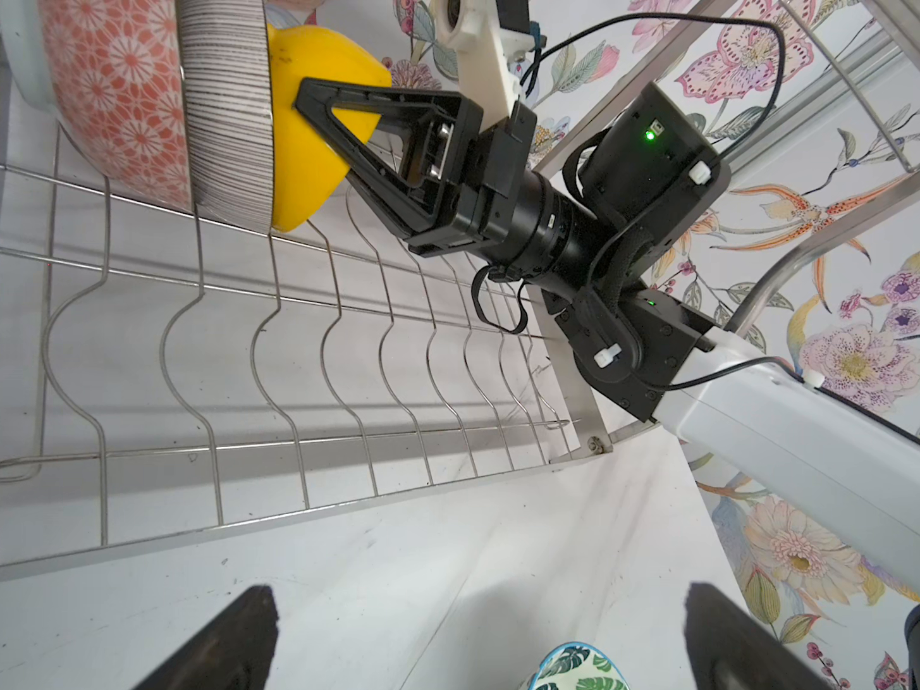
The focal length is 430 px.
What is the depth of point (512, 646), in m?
0.300
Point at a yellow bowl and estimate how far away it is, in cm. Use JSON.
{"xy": [308, 51], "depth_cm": 20.5}
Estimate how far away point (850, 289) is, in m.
0.560
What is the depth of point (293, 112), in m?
0.199
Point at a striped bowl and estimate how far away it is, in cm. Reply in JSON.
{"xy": [224, 45], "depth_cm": 18.1}
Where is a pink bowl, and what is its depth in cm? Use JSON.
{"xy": [110, 40], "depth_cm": 15.5}
